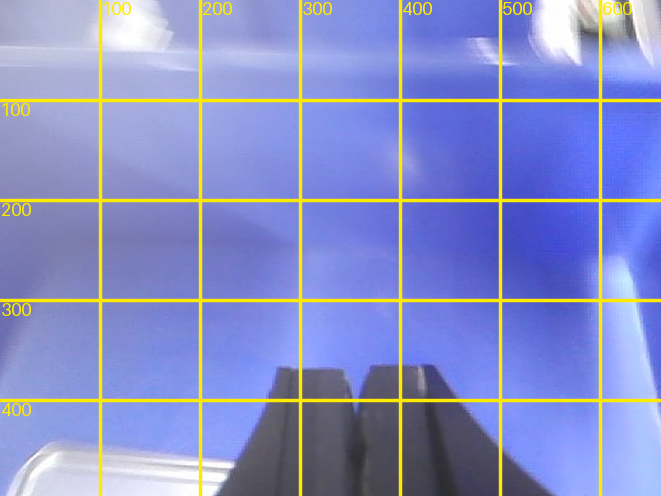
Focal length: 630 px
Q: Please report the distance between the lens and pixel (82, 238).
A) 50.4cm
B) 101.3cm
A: A
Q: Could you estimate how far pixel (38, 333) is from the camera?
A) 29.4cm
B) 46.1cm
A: B
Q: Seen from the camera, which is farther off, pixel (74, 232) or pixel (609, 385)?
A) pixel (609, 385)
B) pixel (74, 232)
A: B
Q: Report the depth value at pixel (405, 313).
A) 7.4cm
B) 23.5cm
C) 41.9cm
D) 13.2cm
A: C
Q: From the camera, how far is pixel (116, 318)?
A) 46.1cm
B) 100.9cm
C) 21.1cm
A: A
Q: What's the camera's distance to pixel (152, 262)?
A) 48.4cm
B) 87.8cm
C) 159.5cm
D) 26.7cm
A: A
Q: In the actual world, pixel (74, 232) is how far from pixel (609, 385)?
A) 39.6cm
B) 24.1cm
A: A
